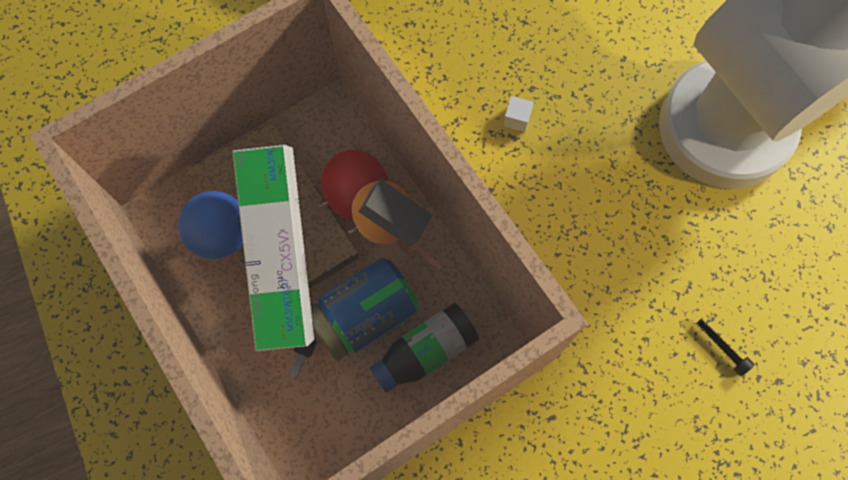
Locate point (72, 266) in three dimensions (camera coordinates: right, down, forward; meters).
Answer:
(-0.365, 0.028, 0.834)

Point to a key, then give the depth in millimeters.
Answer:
(302, 356), 798 millimeters

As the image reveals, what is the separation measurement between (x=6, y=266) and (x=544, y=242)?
1370 millimetres

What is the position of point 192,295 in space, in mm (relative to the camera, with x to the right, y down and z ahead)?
(-237, 57, 821)

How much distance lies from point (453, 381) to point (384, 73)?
0.30m

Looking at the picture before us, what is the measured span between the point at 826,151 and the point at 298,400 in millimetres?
619

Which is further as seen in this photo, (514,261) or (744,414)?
(744,414)

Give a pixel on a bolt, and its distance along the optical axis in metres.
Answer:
[728,350], 0.790 metres

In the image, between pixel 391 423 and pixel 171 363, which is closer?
pixel 171 363

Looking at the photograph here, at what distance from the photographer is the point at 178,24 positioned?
92.3 cm

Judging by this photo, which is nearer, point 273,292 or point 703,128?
point 273,292

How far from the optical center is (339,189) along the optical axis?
786mm

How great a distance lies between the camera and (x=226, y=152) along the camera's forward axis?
0.85 meters

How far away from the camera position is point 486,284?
0.82 meters

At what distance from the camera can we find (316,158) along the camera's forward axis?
867 millimetres

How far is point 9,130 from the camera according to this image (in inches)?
34.74

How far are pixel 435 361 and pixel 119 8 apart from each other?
554 mm

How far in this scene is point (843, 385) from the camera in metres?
0.79

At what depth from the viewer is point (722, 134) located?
813 millimetres
